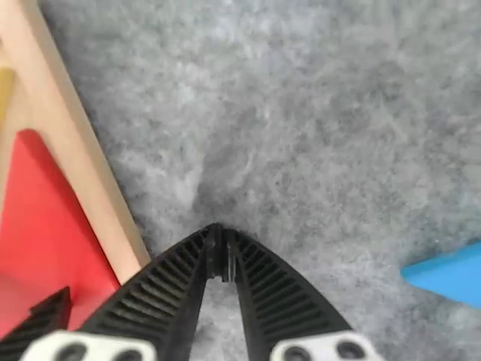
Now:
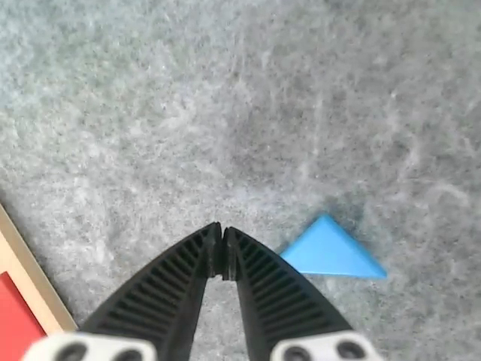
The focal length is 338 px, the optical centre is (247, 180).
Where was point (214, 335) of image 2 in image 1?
hidden
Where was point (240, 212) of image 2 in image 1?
[394, 194]
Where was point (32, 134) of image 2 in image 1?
out of view
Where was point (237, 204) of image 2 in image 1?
[396, 182]
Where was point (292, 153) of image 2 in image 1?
out of view
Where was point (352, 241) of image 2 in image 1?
out of view
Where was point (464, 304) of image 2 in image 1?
out of view
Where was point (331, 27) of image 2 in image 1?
out of view
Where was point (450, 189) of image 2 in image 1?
out of view
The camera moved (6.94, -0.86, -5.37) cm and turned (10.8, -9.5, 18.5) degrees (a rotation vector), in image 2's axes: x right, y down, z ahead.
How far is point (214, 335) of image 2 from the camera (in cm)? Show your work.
In image 1: hidden, so can't triangulate
Depth by eye ≈ 16.3 cm
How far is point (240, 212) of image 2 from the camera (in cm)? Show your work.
In image 1: (394, 194)
Lens distortion: small
With the camera's turn undone = (394, 194) rotated by (-10.8, 9.5, -18.5) degrees = (475, 200)
Shift in x = 475 - 240 = 235 px
Pixels from centre = 475 - 247 = 228 px
Depth = (focal length × move right - pixels from centre × move ahead) / shift = (338 × 6.94 - 228 × (-5.37)) / 235 = (2345.72 - (-1224.36)) / 235 = 3570.08 / 235 = 15.2 cm
